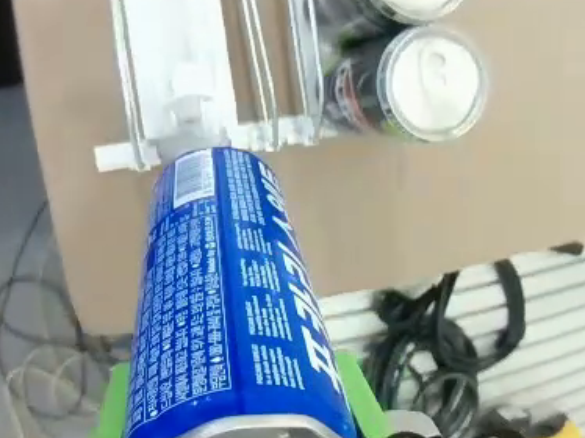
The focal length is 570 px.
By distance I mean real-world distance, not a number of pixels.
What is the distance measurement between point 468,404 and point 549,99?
352 millimetres

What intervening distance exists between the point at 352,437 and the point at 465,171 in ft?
1.173

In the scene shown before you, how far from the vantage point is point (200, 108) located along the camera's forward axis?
37.5 centimetres

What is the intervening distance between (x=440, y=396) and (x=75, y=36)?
0.519m

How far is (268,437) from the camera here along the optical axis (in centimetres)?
10.3

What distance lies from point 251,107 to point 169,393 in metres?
0.302

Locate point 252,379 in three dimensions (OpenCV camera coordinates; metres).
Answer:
(-0.007, 0.032, 0.110)

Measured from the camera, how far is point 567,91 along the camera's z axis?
17.36 inches

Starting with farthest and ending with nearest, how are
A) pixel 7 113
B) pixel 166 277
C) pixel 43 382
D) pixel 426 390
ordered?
pixel 43 382 > pixel 7 113 > pixel 426 390 > pixel 166 277

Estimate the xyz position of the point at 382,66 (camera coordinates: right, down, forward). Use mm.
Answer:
(44, -72, 262)

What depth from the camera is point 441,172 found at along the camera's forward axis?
0.434m

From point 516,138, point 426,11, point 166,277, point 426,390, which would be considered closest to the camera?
point 166,277

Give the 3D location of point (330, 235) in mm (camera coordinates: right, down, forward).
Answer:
(29, 12, 428)

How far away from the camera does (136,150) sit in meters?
0.379

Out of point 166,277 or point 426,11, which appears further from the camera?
point 426,11

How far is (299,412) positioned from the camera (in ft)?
0.345

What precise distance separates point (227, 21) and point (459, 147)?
0.659 feet

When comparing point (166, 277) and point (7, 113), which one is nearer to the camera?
point (166, 277)

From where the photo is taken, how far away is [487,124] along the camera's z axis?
43.3 cm

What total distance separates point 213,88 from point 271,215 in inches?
8.93

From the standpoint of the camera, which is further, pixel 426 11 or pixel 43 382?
pixel 43 382

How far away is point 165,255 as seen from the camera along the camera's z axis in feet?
0.522

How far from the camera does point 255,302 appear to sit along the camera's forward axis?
0.133m
